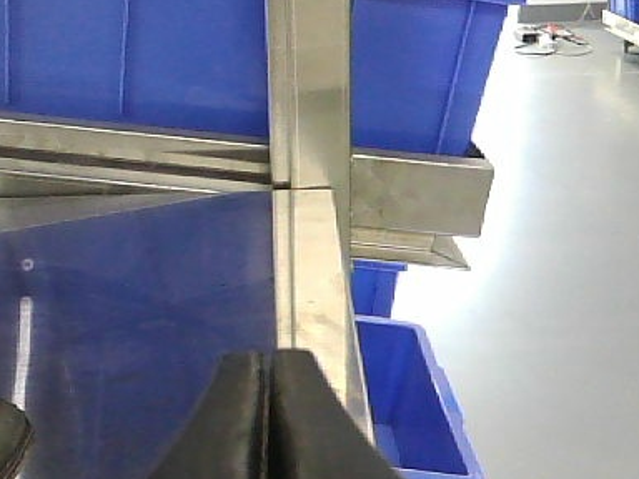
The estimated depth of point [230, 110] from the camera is 73.6 centimetres.
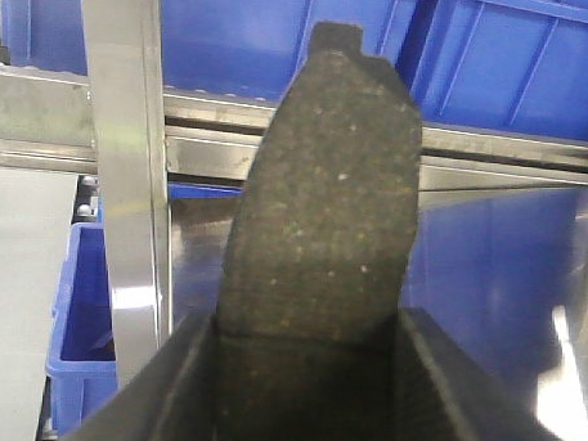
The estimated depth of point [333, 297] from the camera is 11.2 centimetres.
